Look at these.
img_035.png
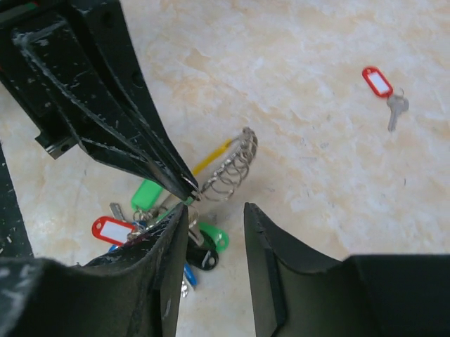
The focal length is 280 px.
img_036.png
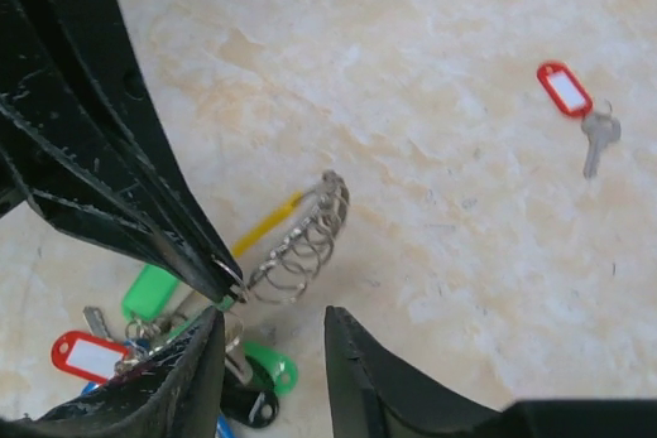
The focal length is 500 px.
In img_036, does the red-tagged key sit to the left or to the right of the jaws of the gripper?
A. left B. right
B. right
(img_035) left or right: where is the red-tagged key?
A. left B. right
B. right
